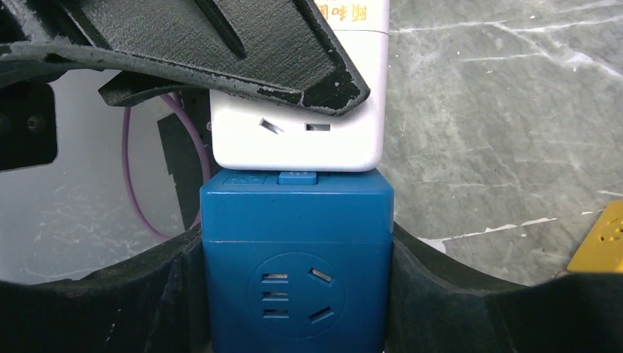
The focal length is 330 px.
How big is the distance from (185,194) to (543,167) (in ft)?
1.119

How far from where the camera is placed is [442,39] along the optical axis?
274 mm

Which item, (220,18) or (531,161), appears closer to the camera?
(220,18)

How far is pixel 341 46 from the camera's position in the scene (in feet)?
0.292

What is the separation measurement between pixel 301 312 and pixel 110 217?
0.394 meters

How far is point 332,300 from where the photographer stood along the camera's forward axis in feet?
0.329

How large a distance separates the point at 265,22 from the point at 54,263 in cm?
52.1

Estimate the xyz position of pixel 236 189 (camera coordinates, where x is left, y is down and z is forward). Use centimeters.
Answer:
(2.2, 0.4, 9.6)

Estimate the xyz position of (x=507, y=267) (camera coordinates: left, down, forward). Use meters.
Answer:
(-0.157, 0.073, 0.256)

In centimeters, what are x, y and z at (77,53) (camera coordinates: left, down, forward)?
(5.9, -3.1, 8.2)

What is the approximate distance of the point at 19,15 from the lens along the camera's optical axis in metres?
0.078

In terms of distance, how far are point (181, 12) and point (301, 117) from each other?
0.043m

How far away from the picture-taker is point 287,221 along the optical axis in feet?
0.314

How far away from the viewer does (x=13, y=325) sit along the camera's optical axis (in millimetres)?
44

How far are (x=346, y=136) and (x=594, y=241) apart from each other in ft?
0.741

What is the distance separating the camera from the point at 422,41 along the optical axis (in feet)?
0.919

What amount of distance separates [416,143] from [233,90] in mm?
223

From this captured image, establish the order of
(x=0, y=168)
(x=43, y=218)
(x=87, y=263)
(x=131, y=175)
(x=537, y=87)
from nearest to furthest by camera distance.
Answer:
1. (x=0, y=168)
2. (x=537, y=87)
3. (x=131, y=175)
4. (x=87, y=263)
5. (x=43, y=218)

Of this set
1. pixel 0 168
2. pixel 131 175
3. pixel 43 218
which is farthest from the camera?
pixel 43 218

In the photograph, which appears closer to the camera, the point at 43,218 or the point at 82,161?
the point at 82,161

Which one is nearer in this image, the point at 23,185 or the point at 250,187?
the point at 250,187

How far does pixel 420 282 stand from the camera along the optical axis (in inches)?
3.07

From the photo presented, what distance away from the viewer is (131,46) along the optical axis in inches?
3.36
